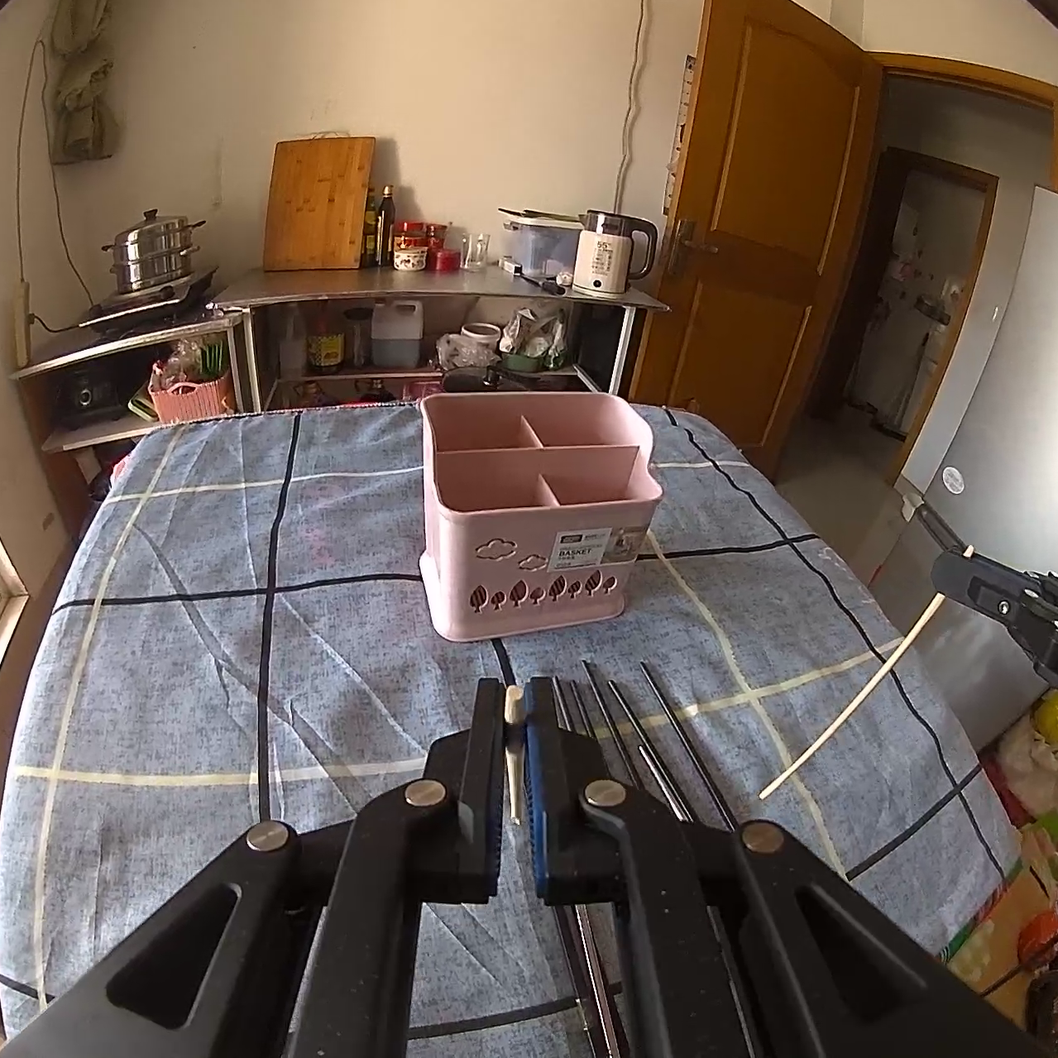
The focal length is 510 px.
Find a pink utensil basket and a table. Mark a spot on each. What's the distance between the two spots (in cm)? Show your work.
Pink utensil basket: pixel (537, 521), depth: about 30.3 cm
Table: pixel (234, 644), depth: about 31.6 cm
Difference in the image plane: about 22.7 cm
Depth difference = 31.6 - 30.3 = 1.3 cm
Total distance = sqrt(difference in the image plane^2 + depth difference^2) = sqrt(22.7^2 + 1.3^2) = 22.7 cm
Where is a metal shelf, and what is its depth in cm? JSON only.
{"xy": [440, 284], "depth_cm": 117.9}
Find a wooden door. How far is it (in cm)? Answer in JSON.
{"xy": [763, 230], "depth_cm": 122.1}
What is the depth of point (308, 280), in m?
1.159
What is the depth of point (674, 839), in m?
0.069
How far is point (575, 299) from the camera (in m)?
1.171
